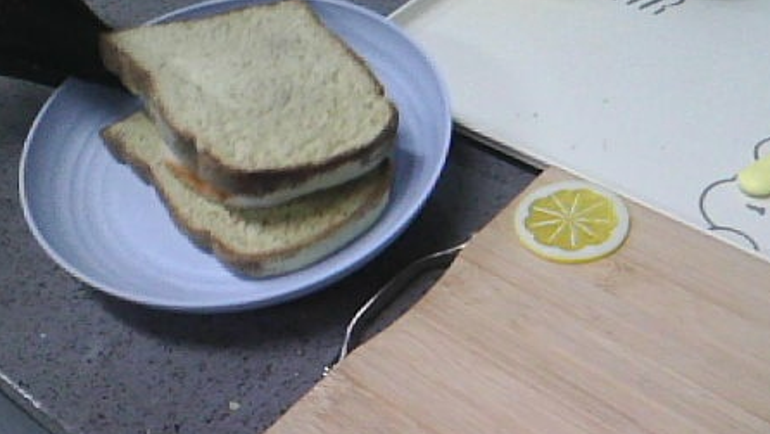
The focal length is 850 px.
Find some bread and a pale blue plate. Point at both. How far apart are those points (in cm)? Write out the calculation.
Bread: pixel (266, 108), depth: about 43.8 cm
Pale blue plate: pixel (97, 220), depth: about 46.8 cm
Gap across the image: about 11.3 cm
Depth gap = 46.8 - 43.8 = 3.0 cm
Total distance = sqrt(gap across the image^2 + depth gap^2) = sqrt(11.3^2 + 3.0^2) = 11.7 cm
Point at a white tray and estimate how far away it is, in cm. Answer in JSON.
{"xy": [639, 87], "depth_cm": 52.7}
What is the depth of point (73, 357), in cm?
41.7
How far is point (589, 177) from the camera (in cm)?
47.7
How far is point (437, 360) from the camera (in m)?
0.38
